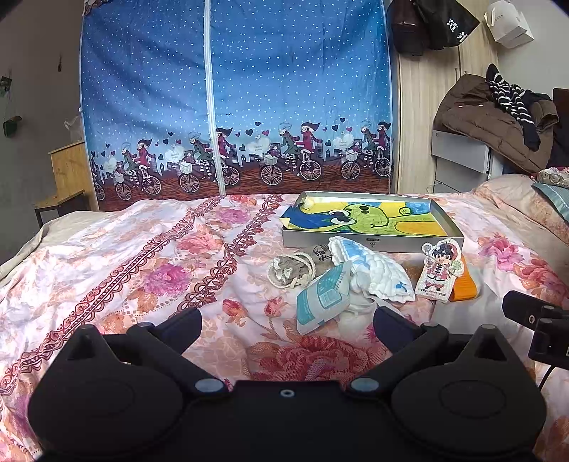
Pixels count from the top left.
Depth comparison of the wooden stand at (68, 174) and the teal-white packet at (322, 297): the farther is the wooden stand.
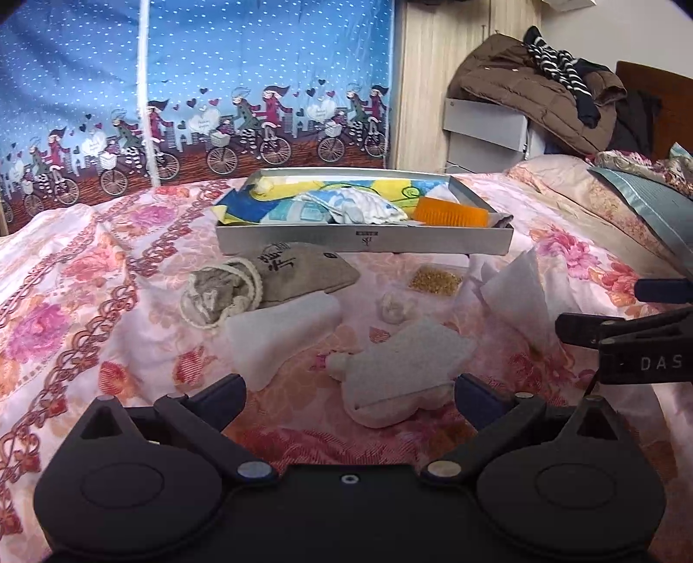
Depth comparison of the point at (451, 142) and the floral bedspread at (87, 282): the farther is the point at (451, 142).
